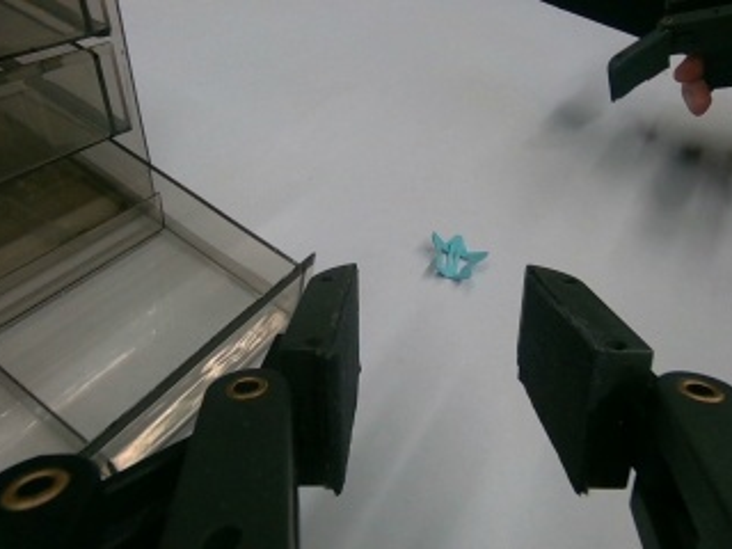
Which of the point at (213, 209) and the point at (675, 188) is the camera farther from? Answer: point at (675, 188)
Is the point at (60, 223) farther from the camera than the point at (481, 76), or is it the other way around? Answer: point at (481, 76)
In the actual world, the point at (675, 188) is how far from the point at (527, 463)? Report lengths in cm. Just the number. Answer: 22
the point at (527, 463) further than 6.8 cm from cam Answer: Yes
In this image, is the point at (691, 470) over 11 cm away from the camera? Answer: No
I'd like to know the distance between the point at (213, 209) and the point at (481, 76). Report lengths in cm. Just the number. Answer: 25
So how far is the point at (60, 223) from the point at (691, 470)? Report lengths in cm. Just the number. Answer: 21
